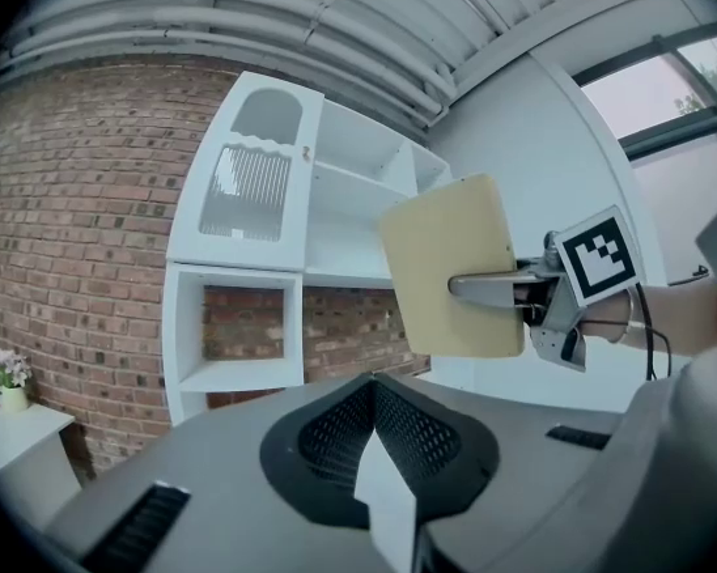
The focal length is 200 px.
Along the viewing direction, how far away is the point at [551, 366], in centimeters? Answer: 68.2 cm
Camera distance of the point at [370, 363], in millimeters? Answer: 887 mm
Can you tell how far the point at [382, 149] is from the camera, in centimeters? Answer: 78.8 cm
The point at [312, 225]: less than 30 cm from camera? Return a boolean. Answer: false
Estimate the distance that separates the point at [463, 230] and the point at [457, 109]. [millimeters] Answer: 1723 mm
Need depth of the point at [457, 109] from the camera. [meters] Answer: 1.094 m
